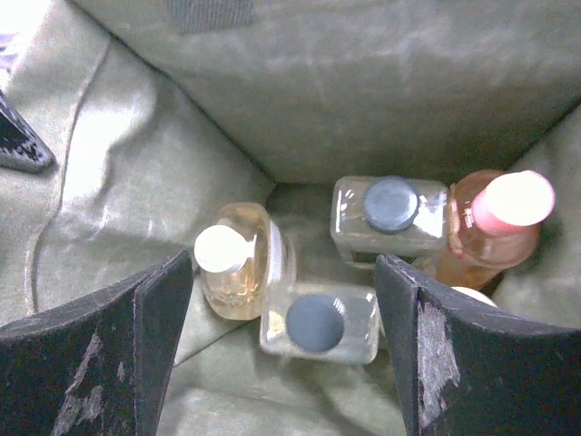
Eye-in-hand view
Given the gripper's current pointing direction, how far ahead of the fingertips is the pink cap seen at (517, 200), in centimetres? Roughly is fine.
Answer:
~4 cm
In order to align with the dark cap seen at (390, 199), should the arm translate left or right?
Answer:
right
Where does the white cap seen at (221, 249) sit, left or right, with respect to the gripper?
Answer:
left
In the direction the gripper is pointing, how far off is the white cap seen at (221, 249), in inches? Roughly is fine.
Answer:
~2 in
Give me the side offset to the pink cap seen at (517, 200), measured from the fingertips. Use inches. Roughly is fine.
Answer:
5 in right
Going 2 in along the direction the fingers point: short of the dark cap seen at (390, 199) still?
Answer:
yes
